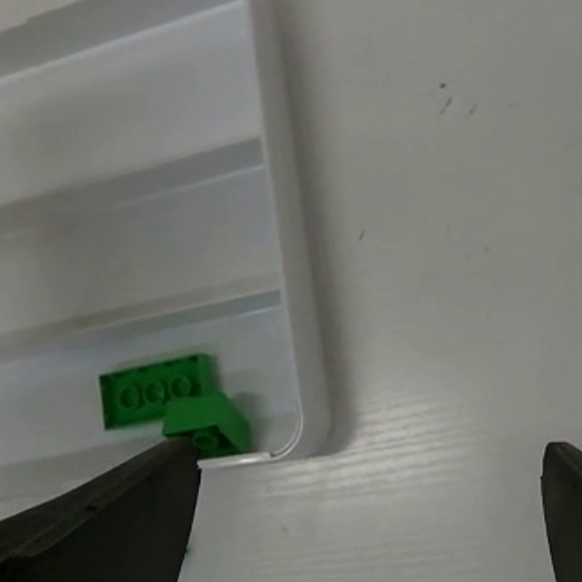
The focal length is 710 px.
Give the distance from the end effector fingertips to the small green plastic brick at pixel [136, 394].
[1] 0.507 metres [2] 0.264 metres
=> 2
